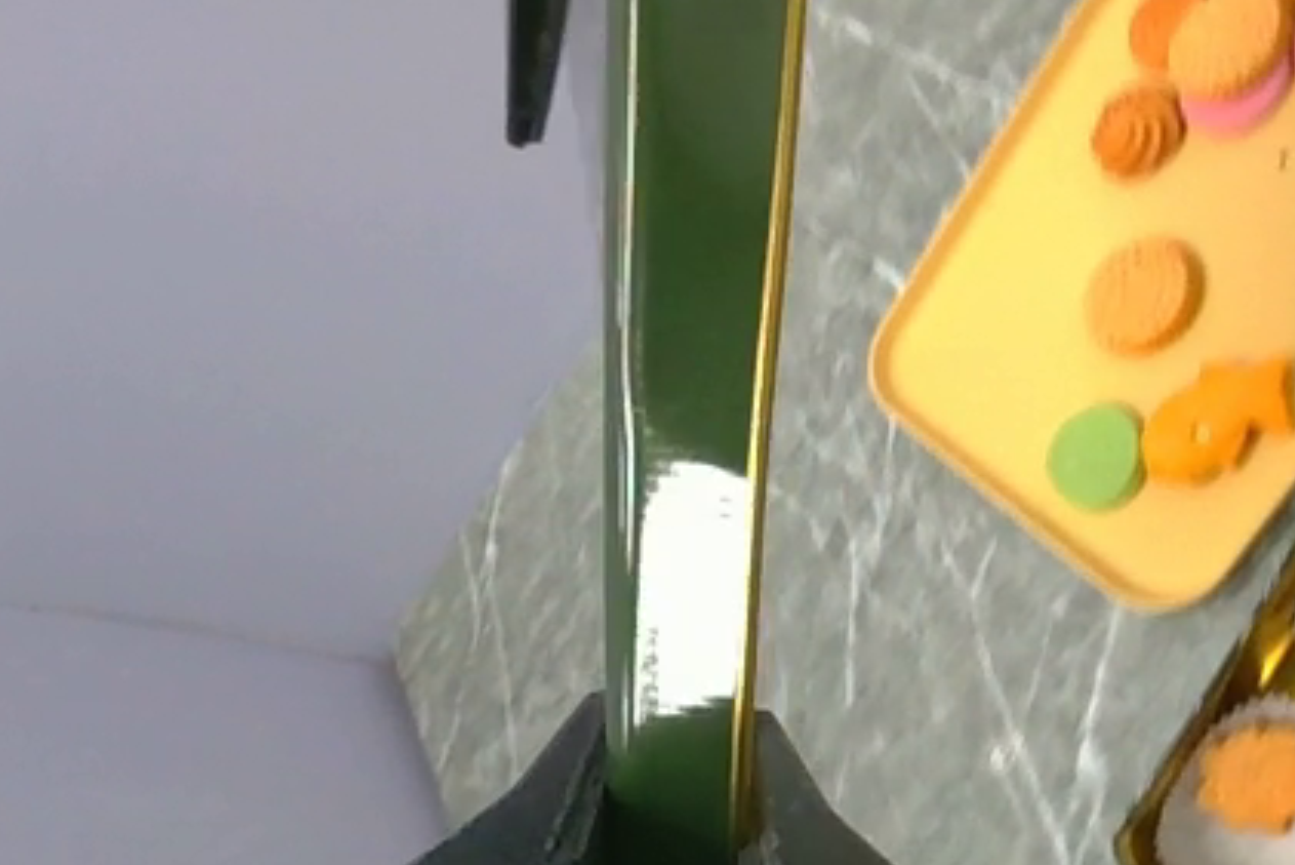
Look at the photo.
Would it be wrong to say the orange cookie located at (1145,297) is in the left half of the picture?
Yes.
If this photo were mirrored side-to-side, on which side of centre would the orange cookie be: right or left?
Left.
